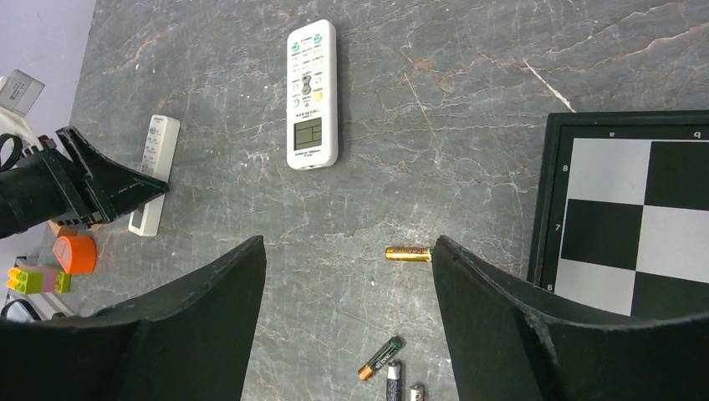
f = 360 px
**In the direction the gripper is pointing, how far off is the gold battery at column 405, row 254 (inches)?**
2.4 in.

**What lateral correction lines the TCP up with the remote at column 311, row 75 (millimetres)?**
35 mm to the left.

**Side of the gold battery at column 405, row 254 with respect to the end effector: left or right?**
Right.

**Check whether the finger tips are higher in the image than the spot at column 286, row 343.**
Yes.

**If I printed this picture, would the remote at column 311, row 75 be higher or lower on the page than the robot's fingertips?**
Higher.

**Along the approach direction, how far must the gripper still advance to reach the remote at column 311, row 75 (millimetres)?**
205 mm.

